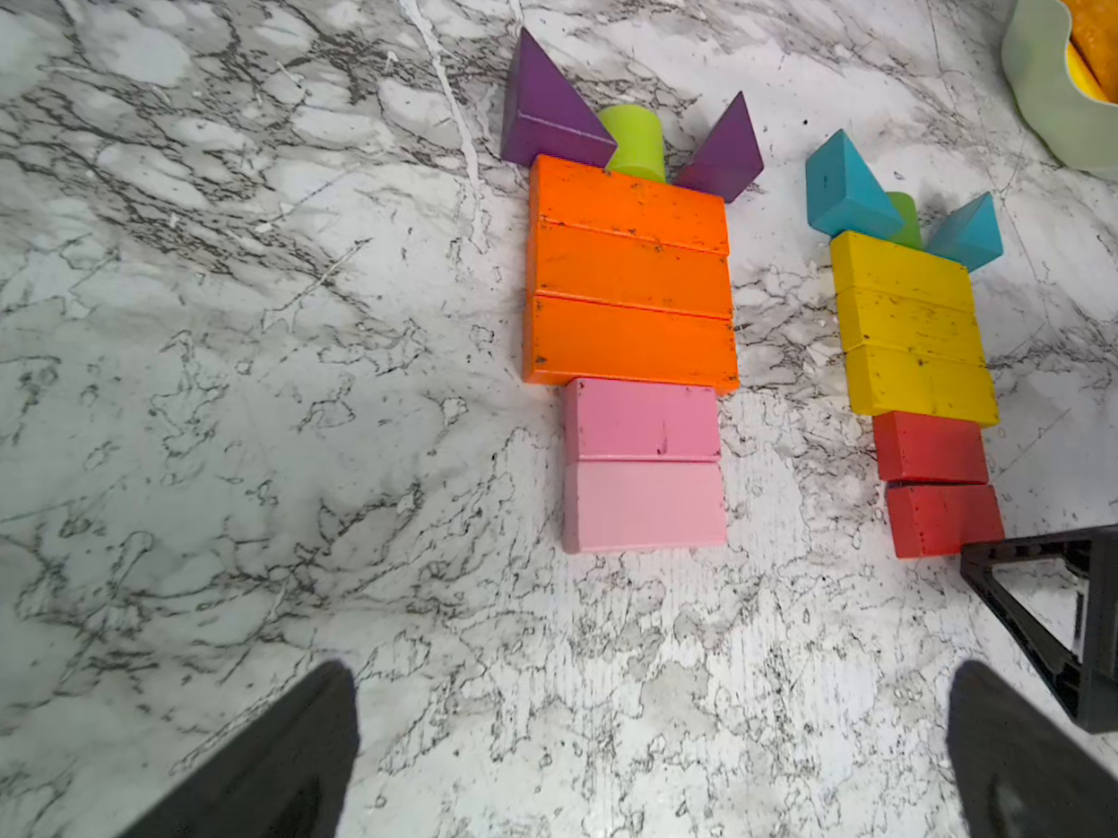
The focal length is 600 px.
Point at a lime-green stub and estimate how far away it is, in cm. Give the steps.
Position in the image: (634, 142)
Endpoints: (628, 104), (636, 176)
Apparent size = sqrt((636 - 628)^2 + (176 - 104)^2) = 72 px
True size ≈ 3.1 cm
Depth = focal length * true size / apparent size = 600 * 3.1 / 72 = 25.8 cm
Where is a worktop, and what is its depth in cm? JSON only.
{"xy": [133, 268], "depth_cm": 18.3}
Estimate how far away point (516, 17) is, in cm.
27.4
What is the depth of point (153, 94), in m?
0.200
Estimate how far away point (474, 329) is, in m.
0.223
